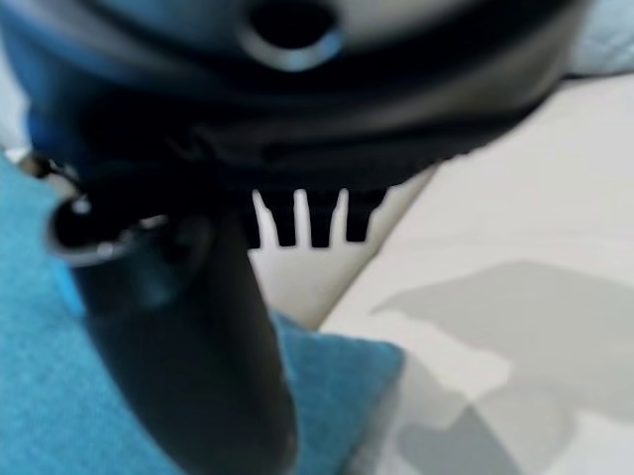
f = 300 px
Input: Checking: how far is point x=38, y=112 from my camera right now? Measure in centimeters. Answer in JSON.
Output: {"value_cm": 5.0}
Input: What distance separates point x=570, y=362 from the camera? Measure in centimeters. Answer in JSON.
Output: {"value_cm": 16.1}
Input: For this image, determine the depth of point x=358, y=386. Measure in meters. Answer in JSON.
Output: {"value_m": 0.200}
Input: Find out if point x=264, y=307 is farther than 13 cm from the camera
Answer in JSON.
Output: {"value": false}
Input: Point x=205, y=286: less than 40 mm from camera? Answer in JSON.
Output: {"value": false}
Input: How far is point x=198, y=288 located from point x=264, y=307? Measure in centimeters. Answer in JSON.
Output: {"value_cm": 2.6}
